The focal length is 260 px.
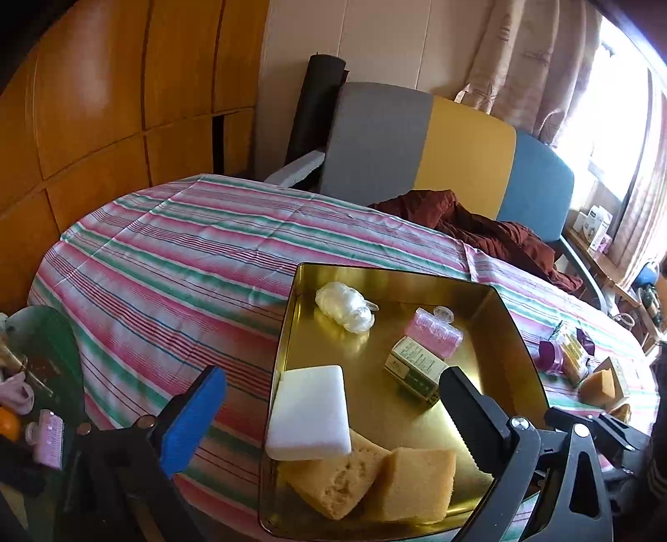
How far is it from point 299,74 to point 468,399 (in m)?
1.44

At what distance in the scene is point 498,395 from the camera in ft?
0.81

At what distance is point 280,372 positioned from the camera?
219 mm

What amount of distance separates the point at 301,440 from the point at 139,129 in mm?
917

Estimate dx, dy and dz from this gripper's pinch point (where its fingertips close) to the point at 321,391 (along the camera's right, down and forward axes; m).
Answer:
(-0.008, 0.045, 0.065)

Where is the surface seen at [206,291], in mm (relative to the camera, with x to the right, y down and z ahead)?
(-168, -1, 317)

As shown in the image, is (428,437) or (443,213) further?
(443,213)

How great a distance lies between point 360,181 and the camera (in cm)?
96.3

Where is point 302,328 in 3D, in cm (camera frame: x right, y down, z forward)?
(-3.4, 4.2, 29.2)

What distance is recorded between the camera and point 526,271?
52.5cm

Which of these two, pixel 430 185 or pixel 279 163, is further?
pixel 279 163

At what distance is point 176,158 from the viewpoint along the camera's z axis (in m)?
0.73

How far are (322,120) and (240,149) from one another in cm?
45.0

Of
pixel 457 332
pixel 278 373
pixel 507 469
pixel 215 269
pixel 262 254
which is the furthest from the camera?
pixel 262 254

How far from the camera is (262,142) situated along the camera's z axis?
1.22m

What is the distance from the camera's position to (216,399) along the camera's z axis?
96 millimetres

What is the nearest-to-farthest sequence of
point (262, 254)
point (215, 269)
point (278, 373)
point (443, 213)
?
point (278, 373)
point (215, 269)
point (262, 254)
point (443, 213)

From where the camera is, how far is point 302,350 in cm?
27.1

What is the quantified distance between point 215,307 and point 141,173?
2.312ft

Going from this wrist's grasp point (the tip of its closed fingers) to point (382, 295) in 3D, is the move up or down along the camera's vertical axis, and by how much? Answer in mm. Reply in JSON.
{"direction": "up", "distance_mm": 30}

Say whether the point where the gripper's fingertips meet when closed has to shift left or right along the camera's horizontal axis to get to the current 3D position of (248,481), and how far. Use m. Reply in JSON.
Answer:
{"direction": "left", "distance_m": 0.070}

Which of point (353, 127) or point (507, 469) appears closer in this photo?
point (507, 469)

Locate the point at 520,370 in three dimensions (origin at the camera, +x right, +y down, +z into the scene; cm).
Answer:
(22.6, 9.4, 23.6)

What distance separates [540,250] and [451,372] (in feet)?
2.35

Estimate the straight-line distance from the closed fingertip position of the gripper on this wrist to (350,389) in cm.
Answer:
13.2

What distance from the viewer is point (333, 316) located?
291 millimetres

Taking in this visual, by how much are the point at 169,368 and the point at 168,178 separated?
2.754 feet
